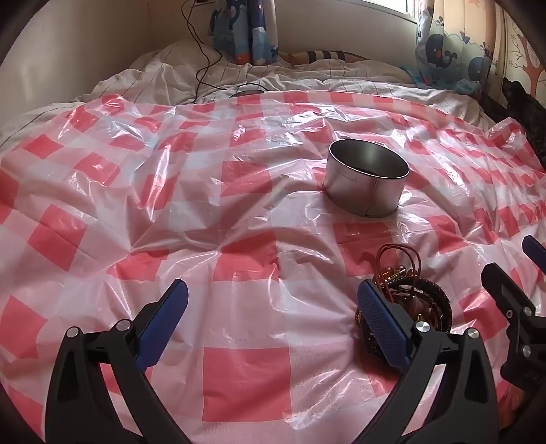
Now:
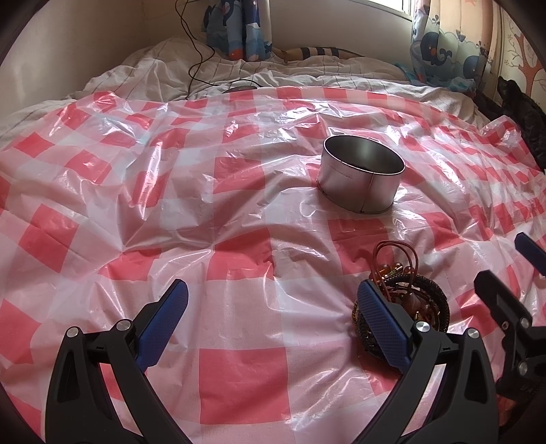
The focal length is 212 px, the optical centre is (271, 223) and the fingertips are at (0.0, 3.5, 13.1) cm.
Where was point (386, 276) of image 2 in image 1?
[389, 278]
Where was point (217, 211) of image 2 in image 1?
[224, 214]
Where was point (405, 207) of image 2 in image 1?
[410, 211]
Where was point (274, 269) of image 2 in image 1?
[279, 271]
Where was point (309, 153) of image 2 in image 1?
[315, 157]
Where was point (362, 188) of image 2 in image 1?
[366, 191]
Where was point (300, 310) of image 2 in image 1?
[304, 312]
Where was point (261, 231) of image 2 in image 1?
[267, 234]
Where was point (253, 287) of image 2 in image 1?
[258, 288]
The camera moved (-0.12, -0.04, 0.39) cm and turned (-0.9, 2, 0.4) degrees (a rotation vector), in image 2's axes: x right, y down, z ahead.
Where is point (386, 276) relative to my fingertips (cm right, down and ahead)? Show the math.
In image 1: (389, 278)
Lens distortion: too large to triangulate
Estimated depth ~ 14.9 cm
Right of the camera ~ 9.3 cm
Down from the camera ~ 4.2 cm
From the fingertips = (right, down, depth) - fingertips = (9.3, 4.2, 14.9) - (0.0, 3.5, 13.1) = (9.3, 0.7, 1.8) cm
Between the fingers? no
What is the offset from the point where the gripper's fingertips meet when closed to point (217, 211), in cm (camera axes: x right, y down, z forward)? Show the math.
In image 1: (224, 214)
Lens distortion: small
Corrected for the turn = (224, 214) rotated by (0.9, -2, -0.4) degrees = (216, 211)
Parallax in x = 216 - 217 = -1 px, too small to triangulate
Estimated depth ~ 20.5 cm
Right of the camera ~ -5.4 cm
Down from the camera ~ -1.2 cm
From the fingertips = (right, down, depth) - fingertips = (-5.4, -1.2, 20.5) - (0.0, 3.5, 13.1) = (-5.4, -4.7, 7.4) cm
Between the fingers? no
